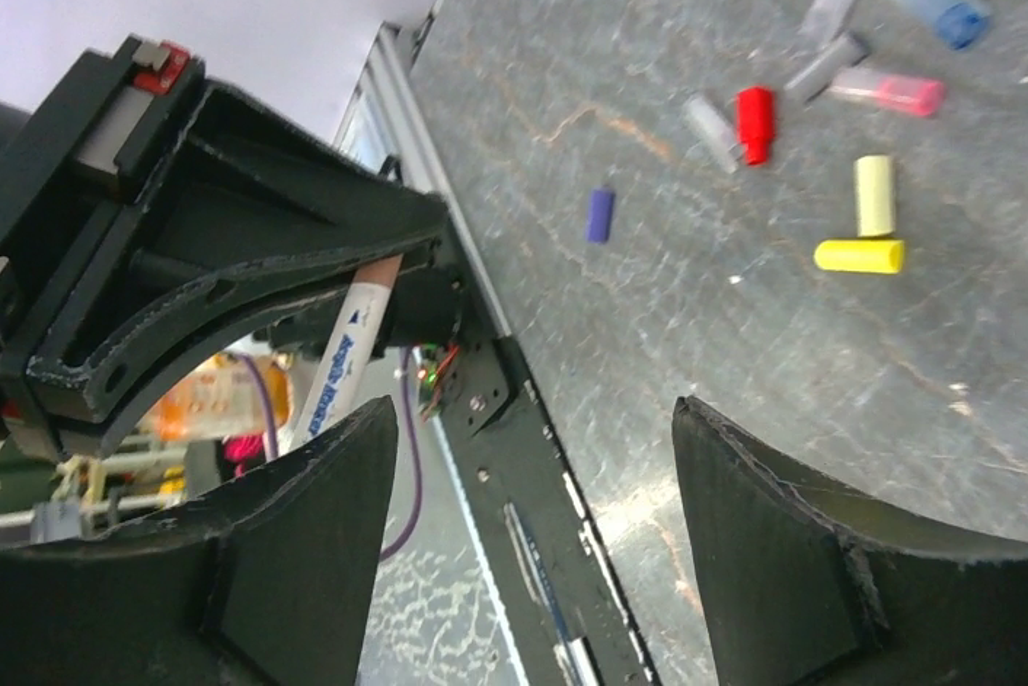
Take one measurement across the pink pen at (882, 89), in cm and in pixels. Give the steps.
Actual size ≈ 4.1 cm
Endpoints: (833, 81), (940, 100)
Apparent size = √((940 − 833)² + (100 − 81)²) = 109 px
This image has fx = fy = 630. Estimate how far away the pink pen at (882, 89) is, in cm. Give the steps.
Depth = focal length × actual size ÷ apparent size = 630 × 4.1 ÷ 109 = 23.7 cm
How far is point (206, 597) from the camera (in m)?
0.064
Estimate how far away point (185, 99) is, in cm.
16.9
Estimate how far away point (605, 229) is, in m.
0.370
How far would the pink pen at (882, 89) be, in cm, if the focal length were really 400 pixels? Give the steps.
Depth = focal length × actual size ÷ apparent size = 400 × 4.1 ÷ 109 = 15.0 cm
